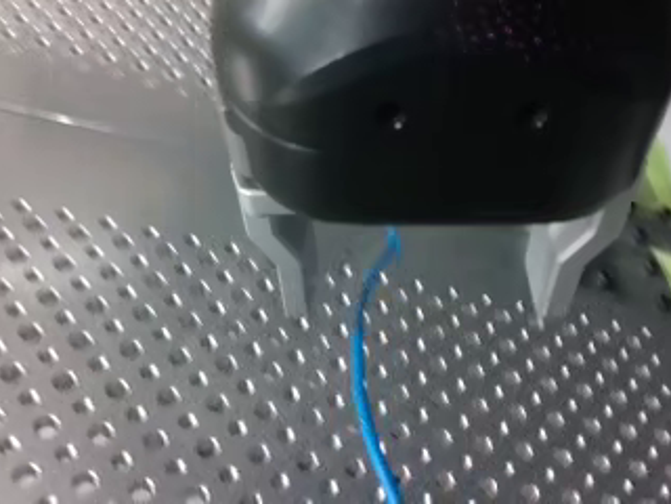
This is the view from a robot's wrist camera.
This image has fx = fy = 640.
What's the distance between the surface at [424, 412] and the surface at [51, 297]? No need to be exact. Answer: 17 centimeters
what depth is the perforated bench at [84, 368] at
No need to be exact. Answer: 27 centimeters
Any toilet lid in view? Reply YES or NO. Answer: NO
